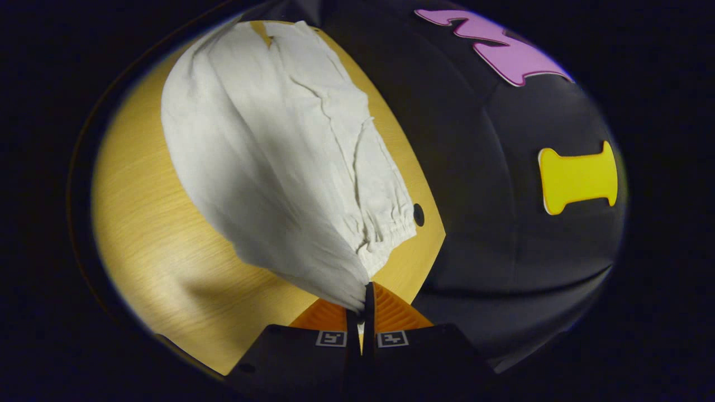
Is the surface at (361, 204) in front of the surface at (503, 261), as seen from the camera? Return a boolean.
true
Camera distance of the surface at (360, 230)? Answer in a sentence.
Relative to the camera, the surface at (360, 230) sits at a depth of 229 mm.
Please report the distance between the lens and the surface at (382, 257). Answer in a sentence.
The estimated depth of the surface at (382, 257) from the camera is 251 mm.
the depth at the surface at (453, 230)? Answer in a sentence.
From the lens, the surface at (453, 230) is about 465 mm away.
What's the depth of the surface at (332, 132) in this frame? Answer in a sentence.
The surface at (332, 132) lies at roughly 232 mm from the camera.
The surface at (453, 230) to the surface at (382, 257), how far? Answer in a sentence.
From the surface at (453, 230) to the surface at (382, 257) it is 323 mm.
What depth does the camera see the surface at (505, 249) at? Answer in a sentence.
The depth of the surface at (505, 249) is 343 mm.
How distant is the surface at (505, 249) from the surface at (361, 204)? Answer in a sentence.
The surface at (361, 204) and the surface at (505, 249) are 423 mm apart.
